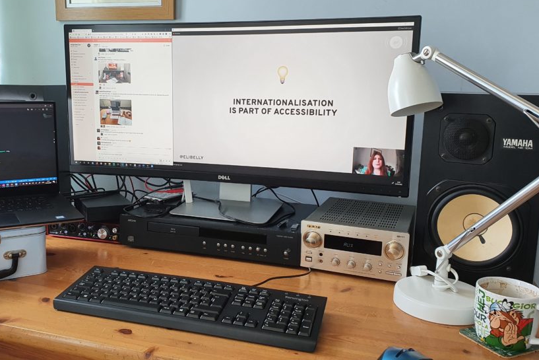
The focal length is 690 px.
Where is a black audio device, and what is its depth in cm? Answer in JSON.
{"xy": [219, 236], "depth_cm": 148.7}
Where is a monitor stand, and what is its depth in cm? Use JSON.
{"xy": [229, 205], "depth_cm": 159.9}
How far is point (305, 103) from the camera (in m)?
1.457
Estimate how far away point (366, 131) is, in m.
1.424
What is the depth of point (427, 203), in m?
1.356
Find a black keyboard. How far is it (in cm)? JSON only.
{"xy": [198, 307], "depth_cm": 121.8}
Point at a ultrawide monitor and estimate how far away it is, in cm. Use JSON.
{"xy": [243, 103], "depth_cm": 150.4}
